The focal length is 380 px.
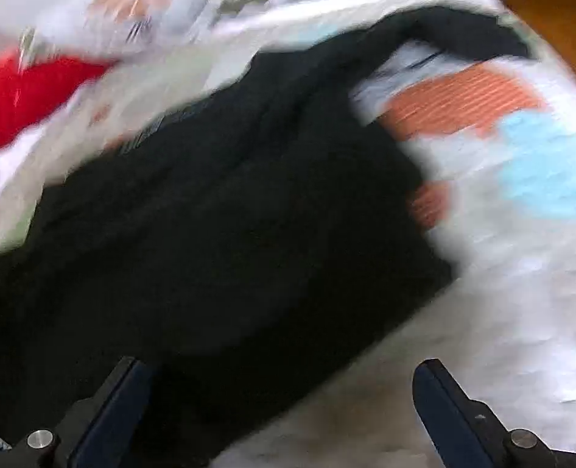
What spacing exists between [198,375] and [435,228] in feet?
0.421

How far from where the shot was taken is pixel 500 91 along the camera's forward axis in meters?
0.217

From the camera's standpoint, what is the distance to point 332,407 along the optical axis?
0.136m

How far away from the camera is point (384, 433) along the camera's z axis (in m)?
0.123

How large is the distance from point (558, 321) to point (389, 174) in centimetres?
11.2

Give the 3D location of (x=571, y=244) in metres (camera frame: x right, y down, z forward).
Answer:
(0.139, 0.002, 0.146)

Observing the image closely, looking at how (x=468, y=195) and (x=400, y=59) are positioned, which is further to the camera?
(x=400, y=59)

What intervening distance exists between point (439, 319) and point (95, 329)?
0.169m

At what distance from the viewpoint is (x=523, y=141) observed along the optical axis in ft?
0.619

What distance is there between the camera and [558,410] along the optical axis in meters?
0.104

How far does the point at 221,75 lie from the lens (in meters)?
0.381

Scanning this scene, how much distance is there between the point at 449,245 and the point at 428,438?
8.8 cm

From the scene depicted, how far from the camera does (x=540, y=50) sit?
27.8 centimetres

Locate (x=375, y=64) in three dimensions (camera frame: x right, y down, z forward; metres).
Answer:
(0.070, -0.136, 0.274)

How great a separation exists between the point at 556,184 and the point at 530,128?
0.045m

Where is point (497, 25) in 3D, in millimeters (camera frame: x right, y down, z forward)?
(195, -197, 271)

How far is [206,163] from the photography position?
251 mm

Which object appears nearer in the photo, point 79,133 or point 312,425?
point 312,425

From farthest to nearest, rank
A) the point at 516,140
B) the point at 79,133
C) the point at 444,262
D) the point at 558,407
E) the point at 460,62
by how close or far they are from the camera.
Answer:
the point at 79,133
the point at 460,62
the point at 516,140
the point at 444,262
the point at 558,407

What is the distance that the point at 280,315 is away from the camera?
153 millimetres

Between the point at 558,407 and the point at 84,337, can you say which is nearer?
the point at 558,407

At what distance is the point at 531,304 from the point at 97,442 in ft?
0.541

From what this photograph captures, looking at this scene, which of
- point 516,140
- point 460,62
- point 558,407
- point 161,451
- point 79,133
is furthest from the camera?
point 79,133
